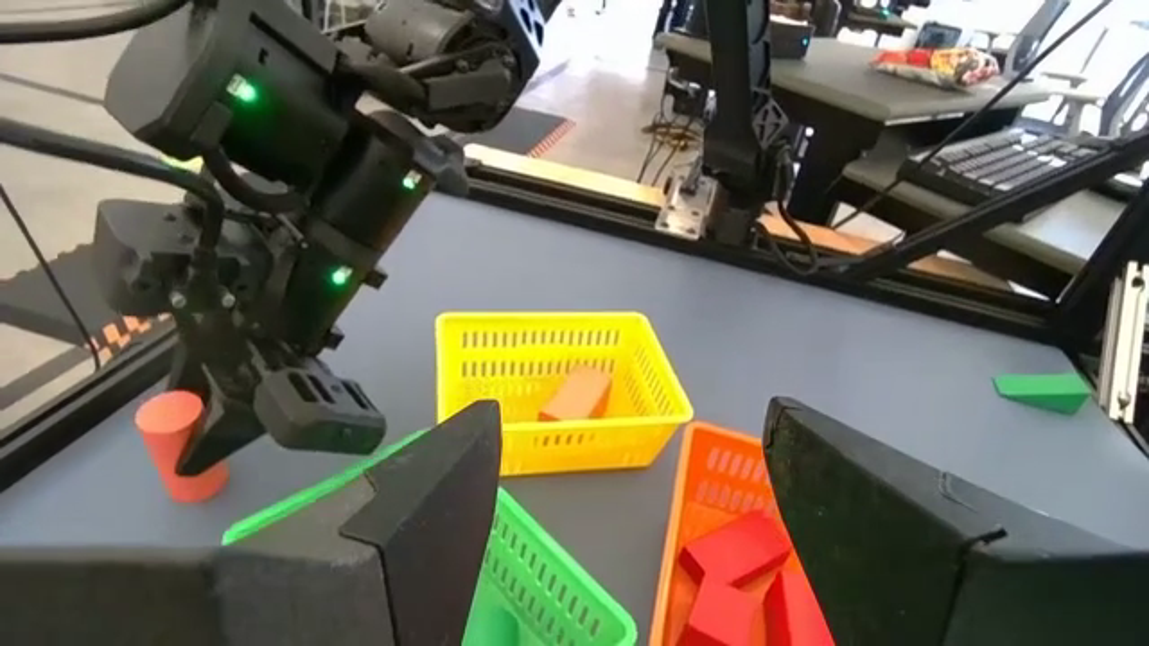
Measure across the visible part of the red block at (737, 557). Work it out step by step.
Actual span ≈ 3.4 cm
Endpoints: (721, 527), (749, 581)
Apparent span = √((749 - 721)² + (581 - 527)²) = 61 px
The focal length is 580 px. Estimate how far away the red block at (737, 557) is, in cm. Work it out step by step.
Distance from the camera = focal length · actual span / apparent span = 580 · 3.4 / 61 = 32.3 cm
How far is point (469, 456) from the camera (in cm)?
8.4
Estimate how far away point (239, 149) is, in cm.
22.3
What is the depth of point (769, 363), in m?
0.51
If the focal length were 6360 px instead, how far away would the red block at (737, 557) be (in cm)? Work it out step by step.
Distance from the camera = focal length · actual span / apparent span = 6360 · 3.4 / 61 = 354.5 cm
